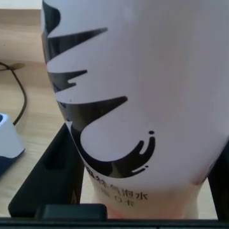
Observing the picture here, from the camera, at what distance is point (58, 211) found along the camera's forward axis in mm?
63

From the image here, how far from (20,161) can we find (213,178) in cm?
28.0

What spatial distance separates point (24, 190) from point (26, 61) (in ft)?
1.983

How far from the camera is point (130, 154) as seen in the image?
0.224 ft

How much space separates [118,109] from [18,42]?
621 mm

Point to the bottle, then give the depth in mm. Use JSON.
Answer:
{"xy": [148, 95], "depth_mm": 57}

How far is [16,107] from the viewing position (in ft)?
1.381

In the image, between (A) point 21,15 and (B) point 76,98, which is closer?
(B) point 76,98

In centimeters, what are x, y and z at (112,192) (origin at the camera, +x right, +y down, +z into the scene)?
(-0.1, 3.1, 8.3)

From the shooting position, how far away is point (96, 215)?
0.200ft

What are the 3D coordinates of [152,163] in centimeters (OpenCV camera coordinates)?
(1.3, 1.6, 6.9)

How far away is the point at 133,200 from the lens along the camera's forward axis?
0.266ft

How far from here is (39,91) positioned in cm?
46.9

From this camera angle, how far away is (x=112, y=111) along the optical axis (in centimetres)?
6.2

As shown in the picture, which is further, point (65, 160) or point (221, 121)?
point (65, 160)

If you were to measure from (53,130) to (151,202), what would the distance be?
297 millimetres

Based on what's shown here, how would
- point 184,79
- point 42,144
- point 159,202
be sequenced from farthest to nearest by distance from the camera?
point 42,144 > point 159,202 > point 184,79

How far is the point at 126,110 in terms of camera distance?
61 millimetres
